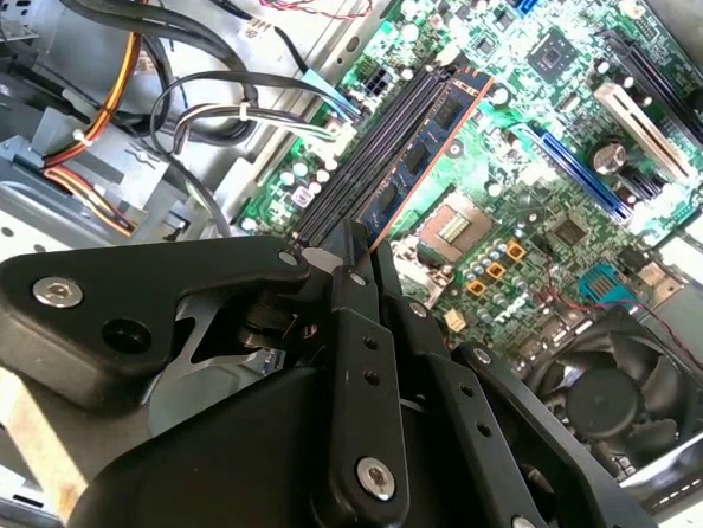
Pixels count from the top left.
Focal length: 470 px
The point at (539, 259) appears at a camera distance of 33.4 centimetres.
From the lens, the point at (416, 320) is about 12.2 centimetres away.
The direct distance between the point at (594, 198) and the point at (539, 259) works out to 5.4 centimetres.
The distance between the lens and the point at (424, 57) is 26.2 centimetres.
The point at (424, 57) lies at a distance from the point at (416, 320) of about 19.3 centimetres.
